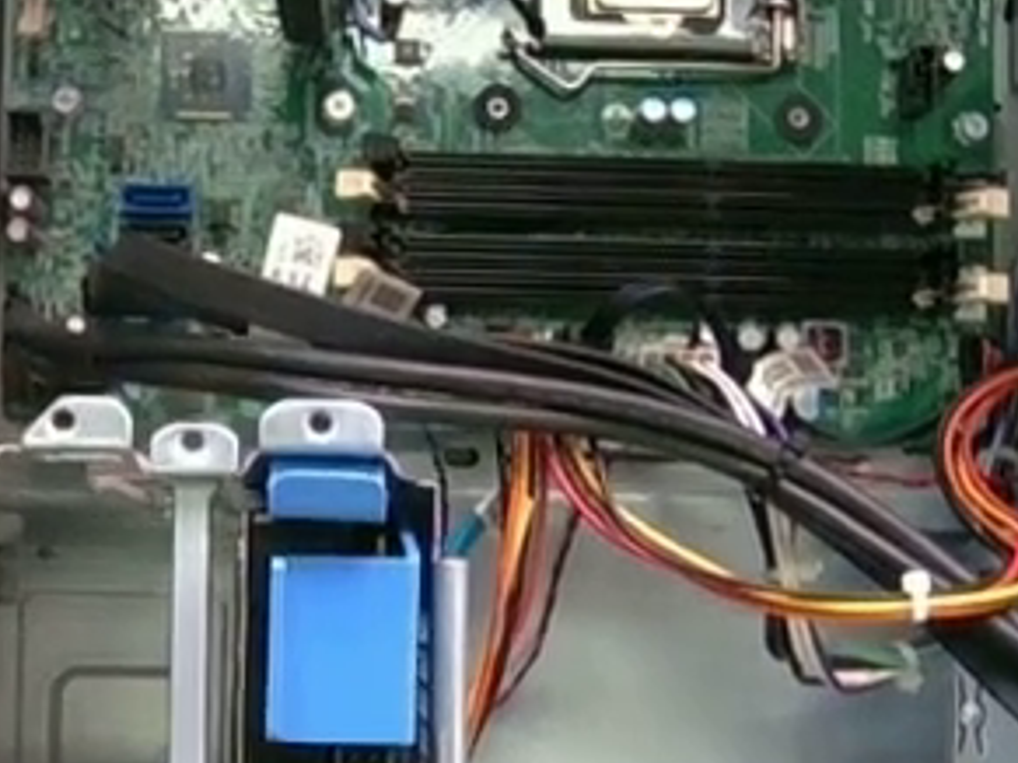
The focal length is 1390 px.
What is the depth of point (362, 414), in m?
0.193
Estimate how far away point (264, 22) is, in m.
0.338
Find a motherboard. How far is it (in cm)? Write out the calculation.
Pixel: (502, 5)
Edges: (8, 59), (995, 59)
Apparent size = 995 - 8 = 987 px
Physical size ≈ 24.5 cm
Distance = focal length × physical size / apparent size = 1390 × 24.5 / 987 = 34.5 cm
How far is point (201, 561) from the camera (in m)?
0.196
